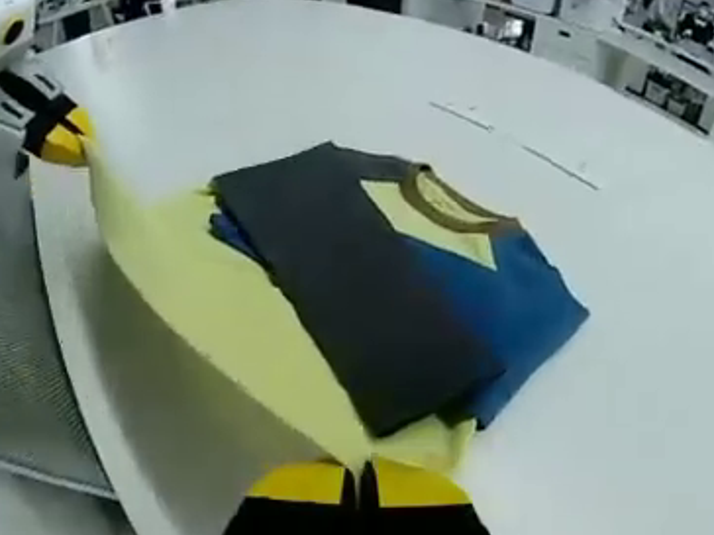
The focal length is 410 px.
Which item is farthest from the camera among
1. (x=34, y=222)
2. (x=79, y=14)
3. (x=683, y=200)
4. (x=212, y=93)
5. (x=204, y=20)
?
(x=79, y=14)

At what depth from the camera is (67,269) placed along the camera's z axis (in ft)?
1.039

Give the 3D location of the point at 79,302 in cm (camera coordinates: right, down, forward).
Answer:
(-23.2, 3.0, 29.0)

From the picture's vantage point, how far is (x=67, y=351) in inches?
10.07

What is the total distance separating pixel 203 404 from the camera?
9.43 inches

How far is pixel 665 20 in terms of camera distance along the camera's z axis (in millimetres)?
3259

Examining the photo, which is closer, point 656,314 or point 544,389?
point 544,389

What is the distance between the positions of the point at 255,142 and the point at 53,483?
1.406 feet

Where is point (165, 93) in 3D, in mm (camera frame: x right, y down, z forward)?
(-339, -310, 632)

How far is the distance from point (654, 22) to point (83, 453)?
5854 millimetres

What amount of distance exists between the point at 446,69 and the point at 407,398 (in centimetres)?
69.6

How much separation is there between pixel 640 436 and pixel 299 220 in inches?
12.66

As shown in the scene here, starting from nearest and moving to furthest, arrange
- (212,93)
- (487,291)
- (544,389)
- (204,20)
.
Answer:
(544,389), (487,291), (212,93), (204,20)

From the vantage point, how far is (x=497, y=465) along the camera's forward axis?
217 millimetres

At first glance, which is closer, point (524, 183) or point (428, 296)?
point (428, 296)

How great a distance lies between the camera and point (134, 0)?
11.097 feet

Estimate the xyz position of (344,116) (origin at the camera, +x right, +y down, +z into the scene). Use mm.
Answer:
(-17, -209, 547)

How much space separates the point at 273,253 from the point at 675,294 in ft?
1.282

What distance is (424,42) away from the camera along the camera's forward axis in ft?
2.924

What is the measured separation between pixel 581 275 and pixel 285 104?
463 millimetres

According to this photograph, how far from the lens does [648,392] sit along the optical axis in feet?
0.818

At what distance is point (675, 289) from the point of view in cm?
33.4

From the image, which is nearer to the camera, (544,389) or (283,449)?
(283,449)
